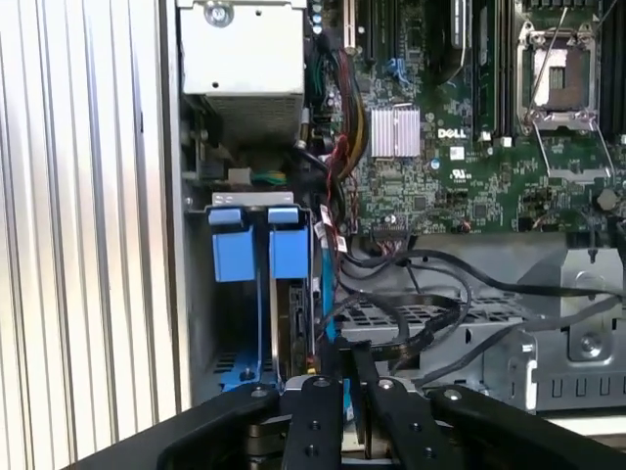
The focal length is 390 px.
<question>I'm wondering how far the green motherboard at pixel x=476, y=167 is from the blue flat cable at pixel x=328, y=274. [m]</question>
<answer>~0.184 metres</answer>
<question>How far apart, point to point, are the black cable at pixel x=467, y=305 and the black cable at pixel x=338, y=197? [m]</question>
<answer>Close to 0.131 metres.</answer>
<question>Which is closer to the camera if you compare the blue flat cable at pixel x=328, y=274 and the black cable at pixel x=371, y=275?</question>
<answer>The blue flat cable is closer.</answer>
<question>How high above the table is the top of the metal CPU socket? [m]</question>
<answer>It reaches 0.023 metres.</answer>
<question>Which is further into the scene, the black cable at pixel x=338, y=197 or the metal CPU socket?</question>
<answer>The metal CPU socket sits farther back.</answer>
